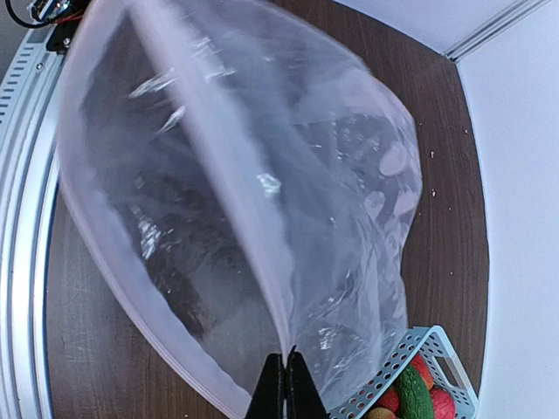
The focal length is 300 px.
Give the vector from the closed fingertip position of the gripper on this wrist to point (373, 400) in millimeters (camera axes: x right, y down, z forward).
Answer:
(90, 143, 159)

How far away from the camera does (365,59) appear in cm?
45.5

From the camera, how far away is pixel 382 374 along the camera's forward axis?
0.280 m

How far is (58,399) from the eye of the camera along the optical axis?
0.673ft

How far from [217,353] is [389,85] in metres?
0.480

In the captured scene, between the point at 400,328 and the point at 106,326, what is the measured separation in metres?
0.353

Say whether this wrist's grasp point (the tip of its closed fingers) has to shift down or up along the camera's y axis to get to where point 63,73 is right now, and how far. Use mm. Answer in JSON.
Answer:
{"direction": "up", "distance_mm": 219}

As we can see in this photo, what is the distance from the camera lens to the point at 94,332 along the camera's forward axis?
0.241 meters

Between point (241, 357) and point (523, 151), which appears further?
point (523, 151)

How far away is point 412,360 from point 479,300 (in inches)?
9.68

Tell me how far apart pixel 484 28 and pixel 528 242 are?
1.658ft

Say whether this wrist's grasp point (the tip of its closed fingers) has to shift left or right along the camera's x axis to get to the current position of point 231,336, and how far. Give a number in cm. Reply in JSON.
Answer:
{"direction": "left", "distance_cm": 5.6}

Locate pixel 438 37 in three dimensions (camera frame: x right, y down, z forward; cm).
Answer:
(38.0, -42.0, 57.8)

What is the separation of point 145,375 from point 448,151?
1.920 feet

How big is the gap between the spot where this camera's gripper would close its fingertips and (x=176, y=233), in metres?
0.219

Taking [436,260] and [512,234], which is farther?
[512,234]

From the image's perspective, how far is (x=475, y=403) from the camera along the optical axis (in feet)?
0.992

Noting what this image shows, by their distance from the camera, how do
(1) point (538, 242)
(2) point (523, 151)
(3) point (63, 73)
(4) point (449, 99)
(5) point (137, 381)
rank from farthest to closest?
(4) point (449, 99) > (2) point (523, 151) > (1) point (538, 242) > (3) point (63, 73) > (5) point (137, 381)

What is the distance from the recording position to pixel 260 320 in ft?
0.977

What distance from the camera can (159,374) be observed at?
0.843 ft

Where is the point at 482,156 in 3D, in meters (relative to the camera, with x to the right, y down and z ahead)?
(0.440, -0.113, 0.548)

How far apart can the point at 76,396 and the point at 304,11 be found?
62.9cm

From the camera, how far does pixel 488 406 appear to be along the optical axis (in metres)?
0.414

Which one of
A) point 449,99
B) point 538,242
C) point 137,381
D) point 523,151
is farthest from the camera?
point 449,99

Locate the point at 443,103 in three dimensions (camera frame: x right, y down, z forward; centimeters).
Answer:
(32.7, -21.4, 52.2)

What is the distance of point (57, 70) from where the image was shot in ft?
0.868
